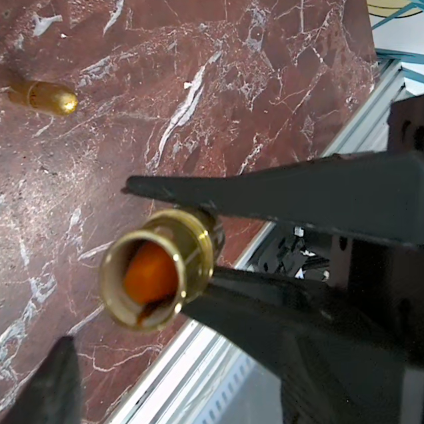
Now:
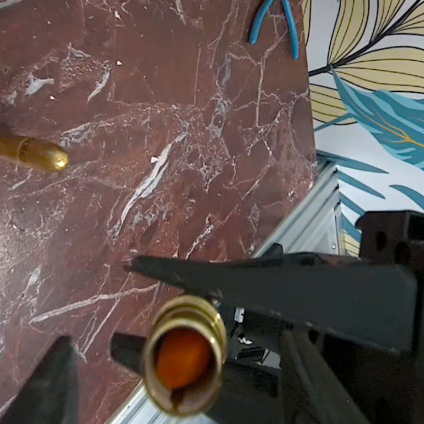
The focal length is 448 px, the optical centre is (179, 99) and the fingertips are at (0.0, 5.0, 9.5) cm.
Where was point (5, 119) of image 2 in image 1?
[15, 65]
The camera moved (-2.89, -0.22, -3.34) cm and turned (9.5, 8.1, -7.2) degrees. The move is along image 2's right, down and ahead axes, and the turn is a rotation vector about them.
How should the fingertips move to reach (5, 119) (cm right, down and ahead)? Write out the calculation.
Match in image 1: (15, 65)
Lens distortion: small
With the camera's turn undone = (15, 65) rotated by (-9.5, -8.1, 7.2) degrees = (-59, 114)
Parallax in x = -59 - 5 = -64 px
Pixels from centre = -59 - 179 = -238 px
Depth = (focal length * move right - pixels from centre * move ahead) / parallax = (448 * (-2.89) - (-238) * (-3.34)) / (-64) = (-1294.72 - 794.92) / (-64) = -2089.64 / (-64) = 32.7 cm
Right of the camera = (x - centre x) * depth / focal length = (5 - 179) * 32.7 / 448 = -12.7 cm
Down from the camera = (y - centre y) * depth / focal length = (119 - 99) * 32.7 / 448 = 1.5 cm
From the fingertips = (right, down, depth) - fingertips = (-12.7, 1.5, 32.7) - (0.0, 5.0, 9.5) = (-12.7, -3.5, 23.2) cm
If I closed now, would that point be between the fingertips? no
